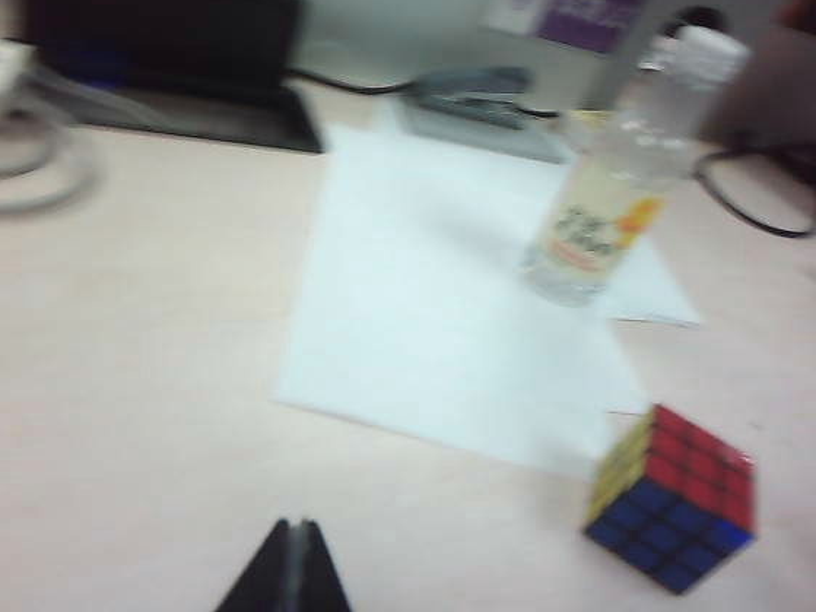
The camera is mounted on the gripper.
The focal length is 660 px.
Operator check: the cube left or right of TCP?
Right
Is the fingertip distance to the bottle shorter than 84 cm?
Yes
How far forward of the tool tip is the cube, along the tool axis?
15.8 cm
